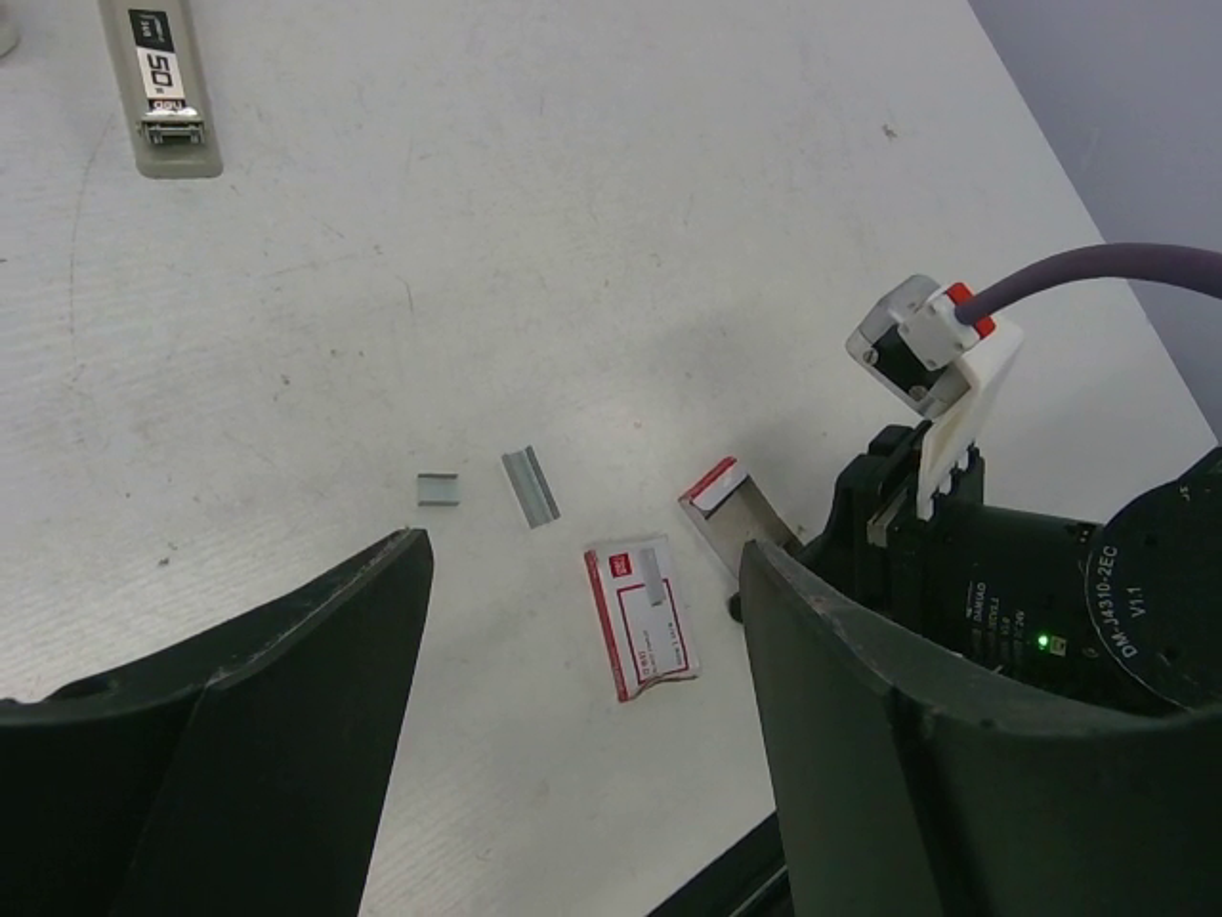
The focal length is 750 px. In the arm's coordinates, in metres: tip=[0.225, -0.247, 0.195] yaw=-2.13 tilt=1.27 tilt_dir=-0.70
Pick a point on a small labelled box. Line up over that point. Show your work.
Small labelled box: pixel (728, 507)
Going straight down, the gripper lands at: (413, 648)
Error right in the image ≈ 0.149 m
Error up in the image ≈ 0.079 m
Image right, in the arm's axes = (cos(yaw), sin(yaw)) = (cos(-2.13), sin(-2.13)) = (-0.531, -0.848)
Image up, in the arm's axes = (-sin(yaw), cos(yaw)) = (0.848, -0.531)
Move = error right × image right + error up × image up = 0.149 × (-0.531, -0.848) + 0.079 × (0.848, -0.531) = (-0.012, -0.168) m
New position = tip + move = (0.225, -0.247) + (-0.012, -0.168) = (0.213, -0.415) m
Length of the move = √((-0.012)² + (-0.168)²) = 0.168 m
Lined up already (within 0.02 m)? 0.168 ≥ 0.02, so no
